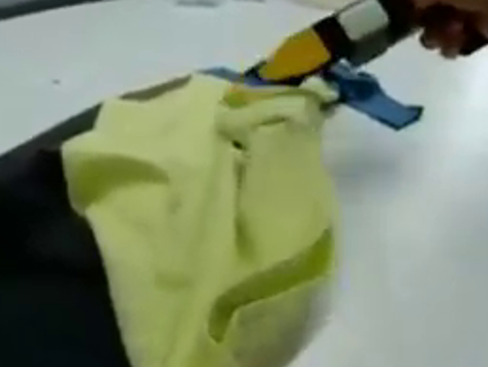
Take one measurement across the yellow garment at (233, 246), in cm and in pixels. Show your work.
Actual size ~ 12.0 cm
Edges: (99, 246), (331, 246)
Apparent size = 331 - 99 = 232 px
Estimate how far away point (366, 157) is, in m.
0.325
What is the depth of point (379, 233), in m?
0.246
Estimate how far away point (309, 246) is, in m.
0.190
